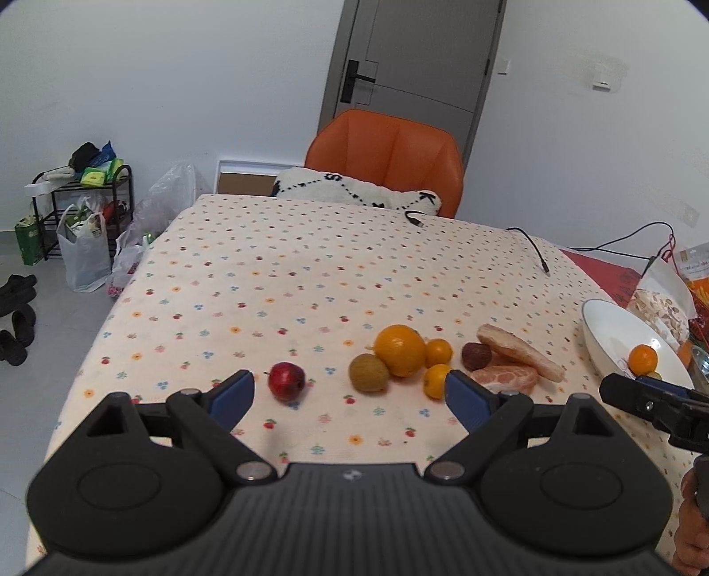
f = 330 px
The estimated width of the orange near [399, 347] is 3.2 cm.
